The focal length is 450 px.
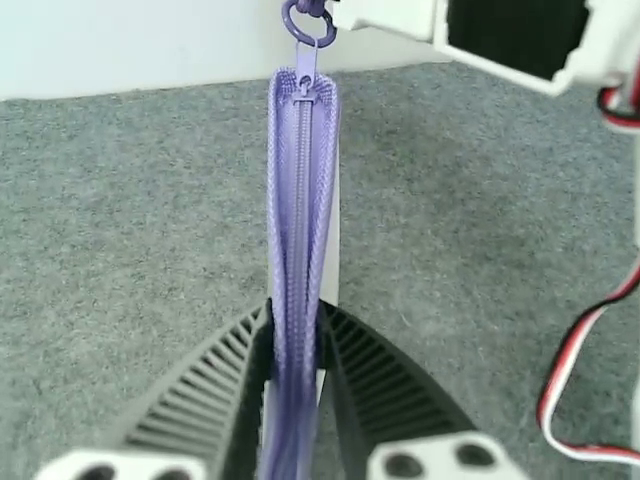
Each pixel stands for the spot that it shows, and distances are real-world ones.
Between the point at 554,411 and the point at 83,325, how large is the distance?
0.34 metres

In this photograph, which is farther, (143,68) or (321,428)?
(143,68)

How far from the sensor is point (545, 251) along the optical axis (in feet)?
1.31

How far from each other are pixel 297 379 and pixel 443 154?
36.7 centimetres

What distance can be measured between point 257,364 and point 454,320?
0.28 meters

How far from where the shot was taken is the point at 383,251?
0.38m

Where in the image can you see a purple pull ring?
[307,20]

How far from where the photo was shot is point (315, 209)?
142mm

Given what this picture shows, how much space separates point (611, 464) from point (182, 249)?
0.35m

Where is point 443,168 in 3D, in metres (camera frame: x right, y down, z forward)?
(0.121, -0.070, 0.438)

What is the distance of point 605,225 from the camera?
423 mm

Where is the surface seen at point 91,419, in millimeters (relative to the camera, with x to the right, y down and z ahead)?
(-143, 113, 287)

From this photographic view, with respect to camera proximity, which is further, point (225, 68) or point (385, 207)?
point (225, 68)

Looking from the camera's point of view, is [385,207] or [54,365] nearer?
[54,365]

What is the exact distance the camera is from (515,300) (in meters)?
0.37

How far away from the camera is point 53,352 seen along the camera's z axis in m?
0.30

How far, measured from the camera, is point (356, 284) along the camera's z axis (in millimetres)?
360

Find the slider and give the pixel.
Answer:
(305, 88)

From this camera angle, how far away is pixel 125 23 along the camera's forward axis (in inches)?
15.35
